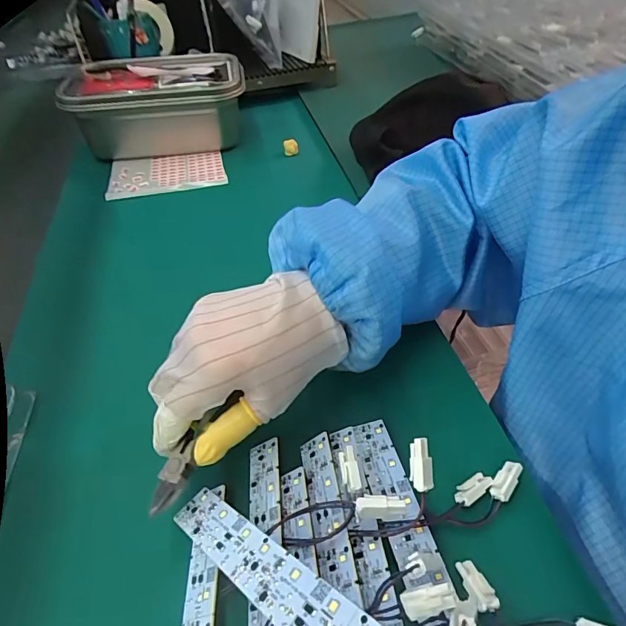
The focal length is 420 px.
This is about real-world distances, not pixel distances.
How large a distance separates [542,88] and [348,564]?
0.63m

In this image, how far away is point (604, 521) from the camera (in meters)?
0.27

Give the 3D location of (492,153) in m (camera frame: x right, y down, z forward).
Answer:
(0.139, -0.124, 0.323)

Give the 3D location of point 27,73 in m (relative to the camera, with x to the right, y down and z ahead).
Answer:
(-0.587, -0.494, 0.855)

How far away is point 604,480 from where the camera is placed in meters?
0.28

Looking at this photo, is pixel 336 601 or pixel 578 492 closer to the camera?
pixel 336 601

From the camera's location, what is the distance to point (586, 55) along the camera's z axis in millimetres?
591

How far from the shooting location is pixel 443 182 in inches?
13.16

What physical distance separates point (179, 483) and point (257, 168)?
17.60 inches

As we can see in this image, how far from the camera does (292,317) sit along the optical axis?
0.767ft

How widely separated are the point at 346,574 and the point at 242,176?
0.48m

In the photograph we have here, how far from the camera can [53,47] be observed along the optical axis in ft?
2.98

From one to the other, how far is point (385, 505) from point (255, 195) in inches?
17.40

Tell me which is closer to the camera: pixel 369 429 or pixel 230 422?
pixel 230 422

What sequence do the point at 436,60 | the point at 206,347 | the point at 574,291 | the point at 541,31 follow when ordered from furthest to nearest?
the point at 436,60
the point at 541,31
the point at 574,291
the point at 206,347

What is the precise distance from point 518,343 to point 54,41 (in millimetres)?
1128

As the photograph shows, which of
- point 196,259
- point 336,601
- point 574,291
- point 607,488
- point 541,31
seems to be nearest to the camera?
point 336,601

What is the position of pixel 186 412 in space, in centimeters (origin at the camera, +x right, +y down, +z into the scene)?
(-6.8, 5.4, 22.5)

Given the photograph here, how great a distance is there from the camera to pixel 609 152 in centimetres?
22.2

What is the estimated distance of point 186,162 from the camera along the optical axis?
58.0cm

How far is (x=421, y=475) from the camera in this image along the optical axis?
218 millimetres

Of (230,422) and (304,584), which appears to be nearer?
(304,584)

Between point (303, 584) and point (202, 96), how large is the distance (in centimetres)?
55.0
